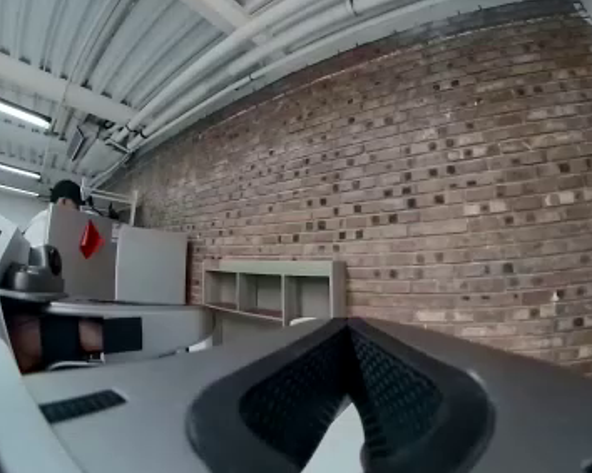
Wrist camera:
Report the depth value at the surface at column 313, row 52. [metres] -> 1.23m.
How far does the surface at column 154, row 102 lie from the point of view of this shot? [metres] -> It's roughly 1.81m from the lens.
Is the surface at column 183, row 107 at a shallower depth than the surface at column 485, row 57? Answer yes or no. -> no
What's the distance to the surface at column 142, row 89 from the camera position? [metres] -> About 2.14m from the camera.
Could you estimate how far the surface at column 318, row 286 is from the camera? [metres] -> Somewhere near 1.20m.
